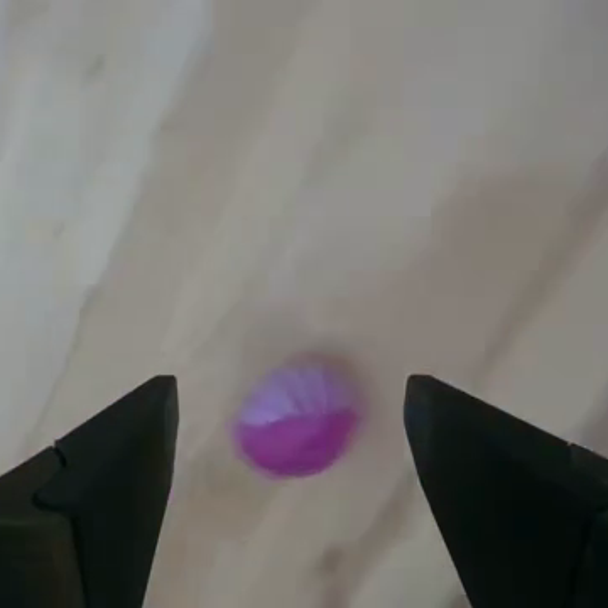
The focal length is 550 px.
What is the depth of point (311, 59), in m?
0.246
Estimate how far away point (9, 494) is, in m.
0.061
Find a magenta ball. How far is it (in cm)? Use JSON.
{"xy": [296, 423], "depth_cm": 22.7}
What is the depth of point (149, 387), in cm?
9.8
